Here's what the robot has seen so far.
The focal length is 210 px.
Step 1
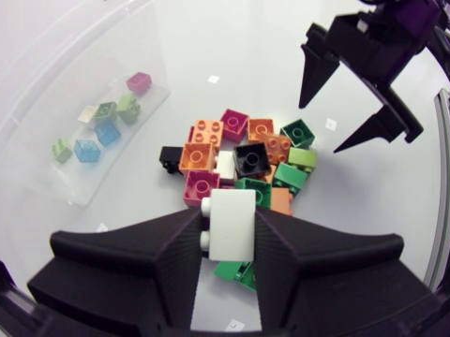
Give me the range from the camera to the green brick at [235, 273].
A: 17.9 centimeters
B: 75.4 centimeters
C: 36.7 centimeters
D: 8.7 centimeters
A
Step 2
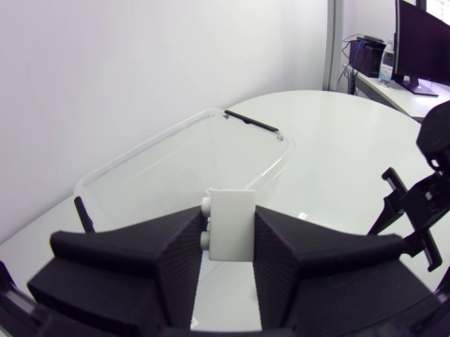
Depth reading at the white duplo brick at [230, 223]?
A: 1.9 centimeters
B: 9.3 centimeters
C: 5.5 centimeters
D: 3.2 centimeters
B
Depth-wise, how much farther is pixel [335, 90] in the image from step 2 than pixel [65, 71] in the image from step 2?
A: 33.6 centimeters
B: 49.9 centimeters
B
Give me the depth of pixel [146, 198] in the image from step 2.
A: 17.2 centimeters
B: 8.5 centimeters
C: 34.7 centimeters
C
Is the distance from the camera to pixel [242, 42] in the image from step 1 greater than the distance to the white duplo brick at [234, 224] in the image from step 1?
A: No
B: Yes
B
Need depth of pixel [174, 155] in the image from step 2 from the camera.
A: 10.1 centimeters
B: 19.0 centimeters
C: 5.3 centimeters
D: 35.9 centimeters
D
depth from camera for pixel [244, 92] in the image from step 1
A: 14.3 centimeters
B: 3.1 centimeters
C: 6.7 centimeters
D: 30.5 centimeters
D
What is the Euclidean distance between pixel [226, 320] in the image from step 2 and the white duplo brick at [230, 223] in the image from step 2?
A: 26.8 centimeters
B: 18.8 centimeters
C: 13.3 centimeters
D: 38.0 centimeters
A
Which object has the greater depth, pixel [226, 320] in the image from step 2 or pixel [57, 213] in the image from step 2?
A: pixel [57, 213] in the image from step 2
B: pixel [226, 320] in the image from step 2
A
